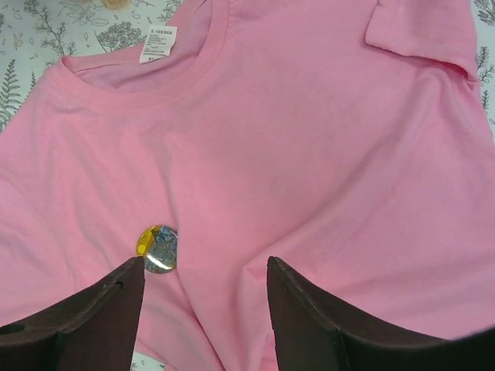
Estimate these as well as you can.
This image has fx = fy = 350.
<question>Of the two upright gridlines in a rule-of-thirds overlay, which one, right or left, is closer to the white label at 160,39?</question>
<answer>left</answer>
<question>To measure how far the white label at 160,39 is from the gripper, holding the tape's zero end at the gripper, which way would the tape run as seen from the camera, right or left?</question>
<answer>left</answer>
